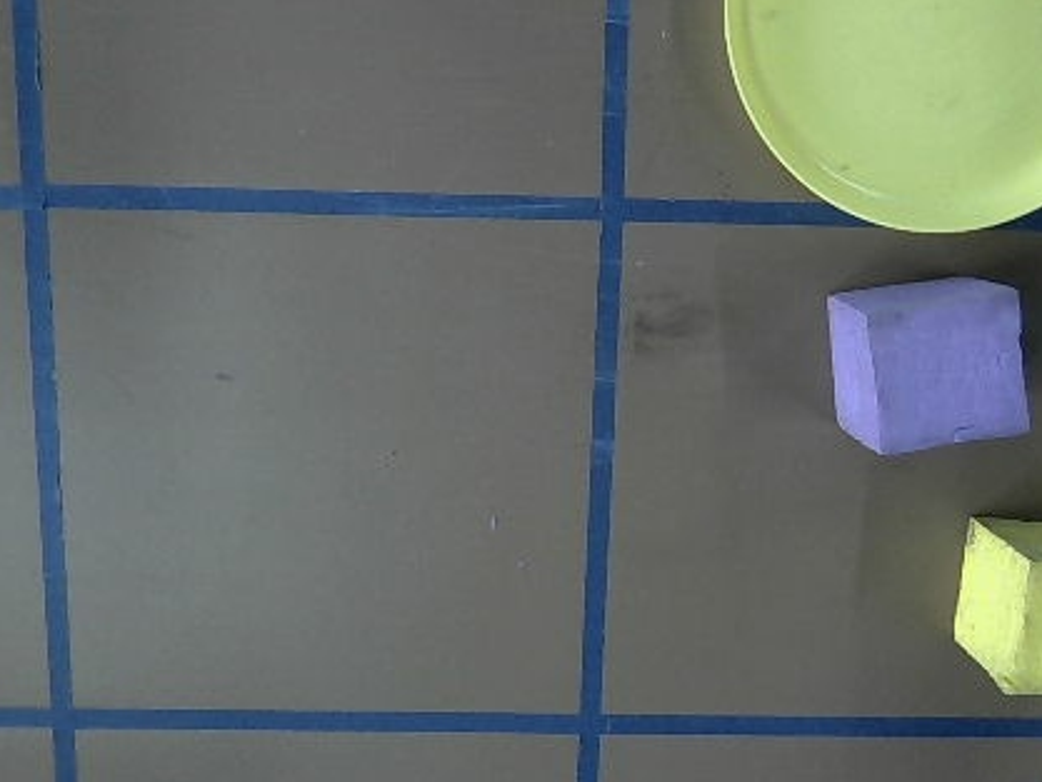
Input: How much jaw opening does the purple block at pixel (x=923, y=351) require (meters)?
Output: About 0.075 meters.
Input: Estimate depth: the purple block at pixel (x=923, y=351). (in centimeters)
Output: The purple block at pixel (x=923, y=351) sits about 45.1 centimeters away.
